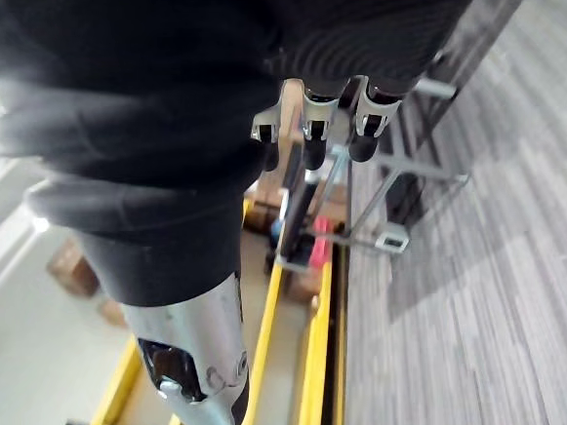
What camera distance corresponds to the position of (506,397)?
0.79 m

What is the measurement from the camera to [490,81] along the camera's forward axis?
4.035 ft

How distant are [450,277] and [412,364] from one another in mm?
412

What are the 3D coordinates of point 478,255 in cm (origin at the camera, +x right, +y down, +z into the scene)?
(67.4, 15.1, 103.0)

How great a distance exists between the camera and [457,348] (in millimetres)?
1011

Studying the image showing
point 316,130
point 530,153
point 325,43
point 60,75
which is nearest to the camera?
point 60,75

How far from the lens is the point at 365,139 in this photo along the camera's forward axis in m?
0.16

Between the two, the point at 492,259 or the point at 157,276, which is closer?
the point at 157,276

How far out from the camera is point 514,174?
97.3cm

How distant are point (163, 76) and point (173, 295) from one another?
0.07m

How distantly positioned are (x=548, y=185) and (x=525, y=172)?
0.11 m

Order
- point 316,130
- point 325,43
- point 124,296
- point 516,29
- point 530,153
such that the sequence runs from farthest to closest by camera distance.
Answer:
point 516,29, point 530,153, point 316,130, point 124,296, point 325,43

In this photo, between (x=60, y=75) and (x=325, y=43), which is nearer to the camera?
(x=60, y=75)

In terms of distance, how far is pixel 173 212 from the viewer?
0.177 ft

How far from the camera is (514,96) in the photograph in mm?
1065

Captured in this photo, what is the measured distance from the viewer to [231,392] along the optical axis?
140mm

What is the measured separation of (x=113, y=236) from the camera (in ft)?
0.22

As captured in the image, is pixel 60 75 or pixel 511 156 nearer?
pixel 60 75

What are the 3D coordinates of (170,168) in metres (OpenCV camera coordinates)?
(-0.019, -0.008, 0.051)

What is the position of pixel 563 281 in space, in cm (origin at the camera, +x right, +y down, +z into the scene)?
(69.1, 17.0, 72.8)

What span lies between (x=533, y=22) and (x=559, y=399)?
3.891 ft

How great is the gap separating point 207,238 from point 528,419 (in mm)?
1026

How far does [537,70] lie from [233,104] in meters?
1.34
